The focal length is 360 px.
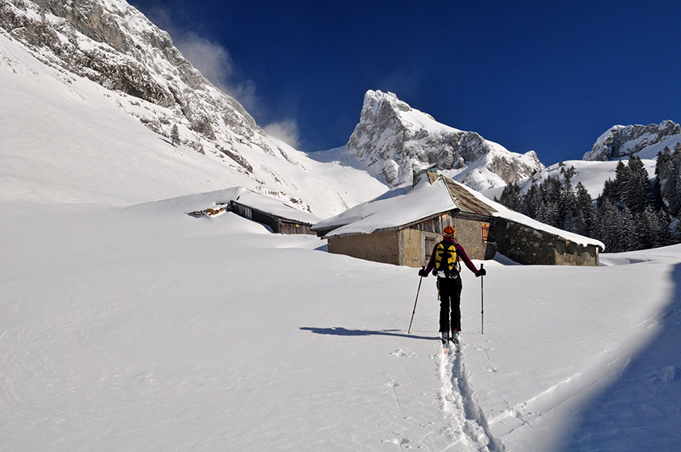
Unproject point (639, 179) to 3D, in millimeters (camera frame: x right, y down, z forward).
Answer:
(51763, -8017, 61906)

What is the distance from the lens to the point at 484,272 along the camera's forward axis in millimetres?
5586

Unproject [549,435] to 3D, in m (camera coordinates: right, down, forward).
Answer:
(1.49, 1.50, 2.55)

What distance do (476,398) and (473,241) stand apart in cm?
1972

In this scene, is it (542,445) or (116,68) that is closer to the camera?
(542,445)

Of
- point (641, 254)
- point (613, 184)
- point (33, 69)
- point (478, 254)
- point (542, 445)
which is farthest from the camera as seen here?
point (613, 184)

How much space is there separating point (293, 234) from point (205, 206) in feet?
28.0

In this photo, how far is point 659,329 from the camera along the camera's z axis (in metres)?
4.80

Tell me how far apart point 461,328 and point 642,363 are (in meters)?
2.41

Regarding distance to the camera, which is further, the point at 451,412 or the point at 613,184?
the point at 613,184

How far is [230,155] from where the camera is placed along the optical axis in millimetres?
72250

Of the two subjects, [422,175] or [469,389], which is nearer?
[469,389]

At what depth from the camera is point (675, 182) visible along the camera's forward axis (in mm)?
57906

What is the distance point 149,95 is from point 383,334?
8751 cm

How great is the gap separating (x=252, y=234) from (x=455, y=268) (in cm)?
2172

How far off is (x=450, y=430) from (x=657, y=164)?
3561 inches

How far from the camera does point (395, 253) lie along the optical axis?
1753cm

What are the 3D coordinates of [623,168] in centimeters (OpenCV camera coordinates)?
(5278, -1072, 6669)

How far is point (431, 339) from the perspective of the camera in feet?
17.4

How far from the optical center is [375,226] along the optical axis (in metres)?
18.0

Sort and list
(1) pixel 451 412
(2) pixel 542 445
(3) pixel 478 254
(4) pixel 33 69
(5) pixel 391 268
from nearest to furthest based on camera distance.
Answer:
(2) pixel 542 445 → (1) pixel 451 412 → (5) pixel 391 268 → (3) pixel 478 254 → (4) pixel 33 69

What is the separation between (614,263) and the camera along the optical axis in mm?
24859

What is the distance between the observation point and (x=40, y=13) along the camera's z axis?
6962 centimetres
